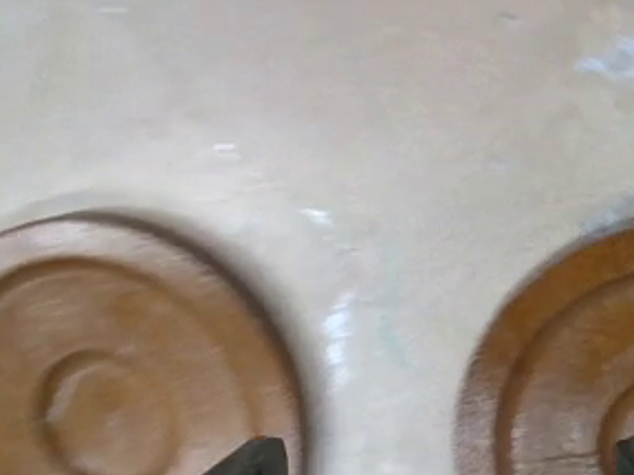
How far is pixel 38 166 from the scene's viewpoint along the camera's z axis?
0.784 feet

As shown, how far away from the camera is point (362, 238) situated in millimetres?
216

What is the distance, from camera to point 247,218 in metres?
0.22

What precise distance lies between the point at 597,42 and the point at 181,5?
9.8 centimetres

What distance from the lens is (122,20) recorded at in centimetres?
22.6

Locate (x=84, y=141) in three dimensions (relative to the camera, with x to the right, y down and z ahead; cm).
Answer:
(-5.7, -2.3, 23.4)

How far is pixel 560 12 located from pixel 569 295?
6.3 cm

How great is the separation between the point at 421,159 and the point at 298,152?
30 mm

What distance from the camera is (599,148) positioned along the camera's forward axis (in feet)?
0.64

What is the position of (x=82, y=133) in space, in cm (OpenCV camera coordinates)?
(-5.8, -2.5, 23.4)

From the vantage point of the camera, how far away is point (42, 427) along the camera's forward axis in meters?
0.24

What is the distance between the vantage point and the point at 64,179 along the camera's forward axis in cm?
23.7

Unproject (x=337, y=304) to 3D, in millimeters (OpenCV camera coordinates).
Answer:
(6, 17, 220)

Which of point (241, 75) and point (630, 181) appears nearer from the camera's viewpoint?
point (630, 181)

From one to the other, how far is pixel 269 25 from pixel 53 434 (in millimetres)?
123

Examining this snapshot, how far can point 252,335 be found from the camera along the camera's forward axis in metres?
0.22

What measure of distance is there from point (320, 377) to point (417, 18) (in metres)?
0.09

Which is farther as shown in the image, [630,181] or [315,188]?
[315,188]

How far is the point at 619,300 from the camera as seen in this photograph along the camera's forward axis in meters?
0.19

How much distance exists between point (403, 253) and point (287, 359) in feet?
0.14
